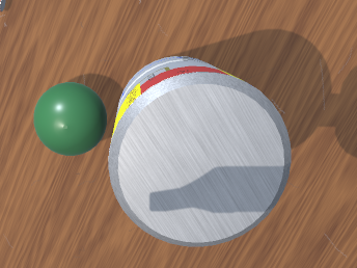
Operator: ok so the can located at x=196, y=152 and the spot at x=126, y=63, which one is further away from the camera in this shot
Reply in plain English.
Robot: When the can located at x=196, y=152 and the spot at x=126, y=63 are compared by camera distance, the farther is the spot at x=126, y=63.
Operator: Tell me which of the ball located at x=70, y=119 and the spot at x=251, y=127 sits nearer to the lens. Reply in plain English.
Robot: Comparing how far the ball located at x=70, y=119 and the spot at x=251, y=127 are from the camera, the nearer is the spot at x=251, y=127.
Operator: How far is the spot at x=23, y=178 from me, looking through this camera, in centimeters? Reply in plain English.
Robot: The depth of the spot at x=23, y=178 is 28.9 cm.
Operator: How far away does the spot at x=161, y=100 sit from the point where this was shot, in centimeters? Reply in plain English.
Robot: The depth of the spot at x=161, y=100 is 17.6 cm.
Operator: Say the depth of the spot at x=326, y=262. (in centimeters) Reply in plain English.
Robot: Seen from the camera, the spot at x=326, y=262 lies at a depth of 32.3 cm.
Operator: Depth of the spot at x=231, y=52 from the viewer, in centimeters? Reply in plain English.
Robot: The depth of the spot at x=231, y=52 is 28.5 cm.
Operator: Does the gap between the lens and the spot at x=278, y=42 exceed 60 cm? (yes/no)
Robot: no
